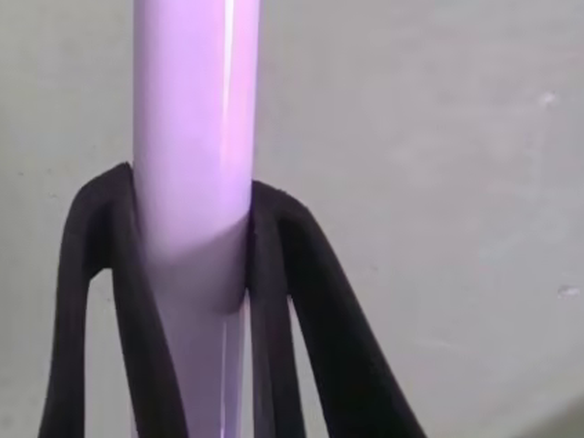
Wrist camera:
Q: In terms of distance to the camera, which is greater: the marker pen at x=198, y=67 or pixel x=518, y=270?
A: pixel x=518, y=270
Q: What distance is there between the marker pen at x=198, y=67 and pixel x=332, y=3 (millimetres)? Leave out the unit.
A: 114
Q: Please tell me the depth of pixel x=263, y=174 as seen from the camera. Use millimetres. Leave out the unit.
A: 226
